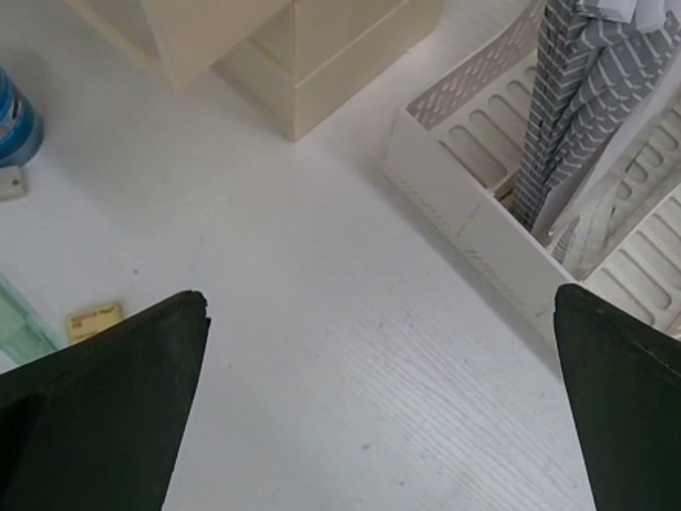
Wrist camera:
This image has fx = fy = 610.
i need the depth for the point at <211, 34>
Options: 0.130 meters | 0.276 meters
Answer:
0.276 meters
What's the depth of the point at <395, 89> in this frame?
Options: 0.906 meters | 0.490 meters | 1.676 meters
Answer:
0.490 meters
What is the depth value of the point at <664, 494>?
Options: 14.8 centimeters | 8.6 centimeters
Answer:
8.6 centimeters
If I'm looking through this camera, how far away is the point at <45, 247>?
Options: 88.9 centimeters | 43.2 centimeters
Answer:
43.2 centimeters
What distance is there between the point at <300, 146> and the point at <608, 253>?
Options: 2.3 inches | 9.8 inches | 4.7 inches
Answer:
9.8 inches
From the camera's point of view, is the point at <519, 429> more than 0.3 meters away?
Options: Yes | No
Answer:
Yes
